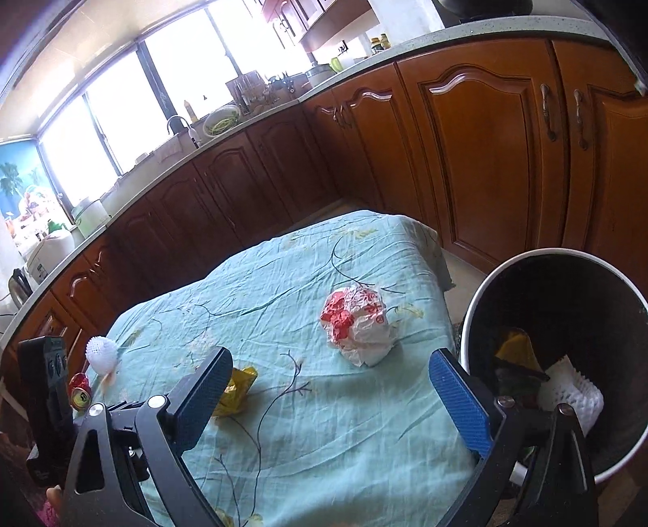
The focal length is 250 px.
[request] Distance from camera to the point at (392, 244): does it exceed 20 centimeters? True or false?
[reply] true
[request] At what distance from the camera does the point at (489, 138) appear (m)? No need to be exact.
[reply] 0.42 meters
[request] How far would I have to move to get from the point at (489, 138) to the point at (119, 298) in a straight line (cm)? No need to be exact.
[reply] 168 centimeters
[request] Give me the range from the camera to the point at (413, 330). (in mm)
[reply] 199 millimeters
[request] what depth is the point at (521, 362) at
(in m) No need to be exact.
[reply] 0.13 meters
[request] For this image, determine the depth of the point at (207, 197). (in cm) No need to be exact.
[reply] 128 centimeters
